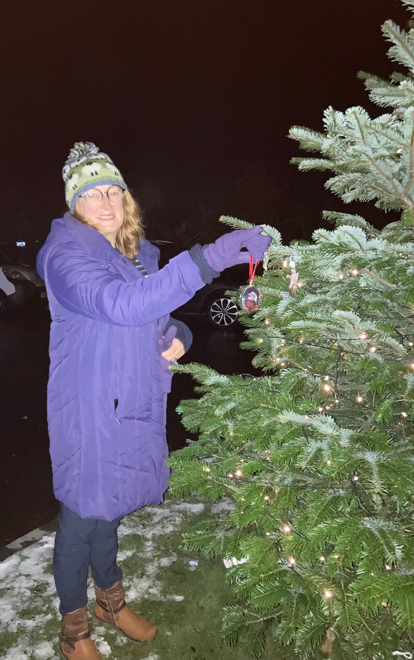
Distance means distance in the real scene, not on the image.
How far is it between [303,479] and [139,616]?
4.40 ft

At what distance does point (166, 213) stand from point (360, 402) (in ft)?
46.9

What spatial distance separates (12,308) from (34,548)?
904 centimetres

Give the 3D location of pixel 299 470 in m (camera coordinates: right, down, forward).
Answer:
(0.41, 0.62, 1.90)

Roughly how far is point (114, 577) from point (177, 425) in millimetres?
2793

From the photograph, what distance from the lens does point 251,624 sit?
2039 millimetres

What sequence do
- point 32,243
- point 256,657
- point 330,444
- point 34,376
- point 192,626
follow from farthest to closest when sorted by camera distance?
point 32,243
point 34,376
point 192,626
point 256,657
point 330,444

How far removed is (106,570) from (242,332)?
7.30 metres

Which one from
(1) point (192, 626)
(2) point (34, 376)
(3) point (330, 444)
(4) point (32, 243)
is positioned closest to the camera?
(3) point (330, 444)

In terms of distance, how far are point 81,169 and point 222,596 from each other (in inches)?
101

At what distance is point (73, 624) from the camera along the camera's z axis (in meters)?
2.18

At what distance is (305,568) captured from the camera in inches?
68.4

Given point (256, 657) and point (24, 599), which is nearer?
point (256, 657)

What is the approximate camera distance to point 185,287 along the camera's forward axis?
5.57ft

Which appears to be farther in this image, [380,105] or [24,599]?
[24,599]

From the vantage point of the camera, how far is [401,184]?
1.63 metres

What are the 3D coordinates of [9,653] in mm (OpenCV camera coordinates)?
(-1021, 1669, 2215)

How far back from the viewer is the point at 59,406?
1.97 meters

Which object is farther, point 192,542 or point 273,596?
point 192,542

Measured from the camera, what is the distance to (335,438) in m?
1.50

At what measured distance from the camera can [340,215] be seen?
6.25 ft

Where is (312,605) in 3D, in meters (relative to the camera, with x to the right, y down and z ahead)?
(0.42, 1.08, 1.69)

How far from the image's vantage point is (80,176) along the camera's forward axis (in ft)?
6.81
